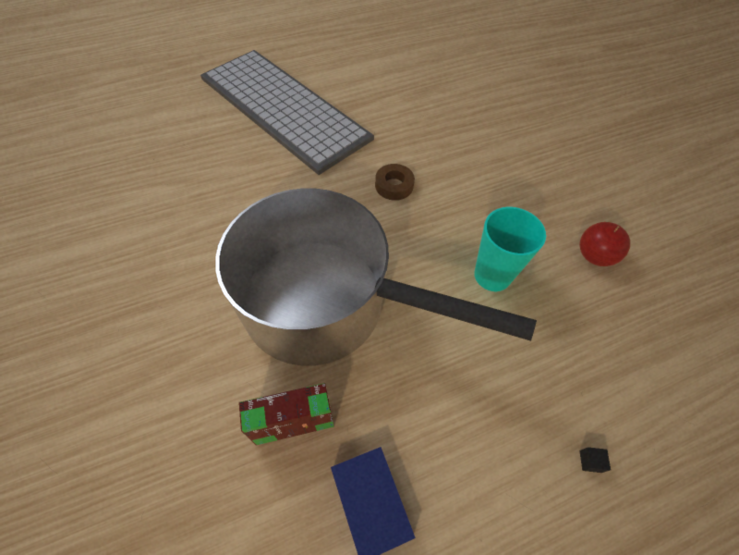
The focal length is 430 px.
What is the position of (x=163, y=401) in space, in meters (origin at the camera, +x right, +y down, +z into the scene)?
(-0.250, 0.151, 0.520)

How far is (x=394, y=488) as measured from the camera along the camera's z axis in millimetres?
447

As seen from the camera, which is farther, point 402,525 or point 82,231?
point 82,231

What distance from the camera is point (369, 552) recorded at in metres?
0.417

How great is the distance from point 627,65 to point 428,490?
3.109ft

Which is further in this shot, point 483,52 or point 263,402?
point 483,52

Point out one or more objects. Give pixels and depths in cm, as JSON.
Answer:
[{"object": "cup", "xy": [510, 237], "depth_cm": 59.1}, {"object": "block", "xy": [371, 503], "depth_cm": 44.0}, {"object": "cube", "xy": [595, 460], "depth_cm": 47.4}]

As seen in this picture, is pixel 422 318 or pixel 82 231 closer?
pixel 422 318

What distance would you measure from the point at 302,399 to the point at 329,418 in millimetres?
43

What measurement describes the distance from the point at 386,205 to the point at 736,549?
23.20 inches

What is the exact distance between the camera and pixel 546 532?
1.495 feet

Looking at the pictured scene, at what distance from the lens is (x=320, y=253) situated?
635 mm

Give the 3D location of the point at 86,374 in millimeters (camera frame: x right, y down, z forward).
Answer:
(-354, 121, 536)

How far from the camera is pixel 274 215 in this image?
0.574 metres

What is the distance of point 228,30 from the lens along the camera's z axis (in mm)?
955

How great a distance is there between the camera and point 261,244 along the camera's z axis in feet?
1.956

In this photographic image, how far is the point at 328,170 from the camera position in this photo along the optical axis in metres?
0.731

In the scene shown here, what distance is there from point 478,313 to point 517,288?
0.663 ft
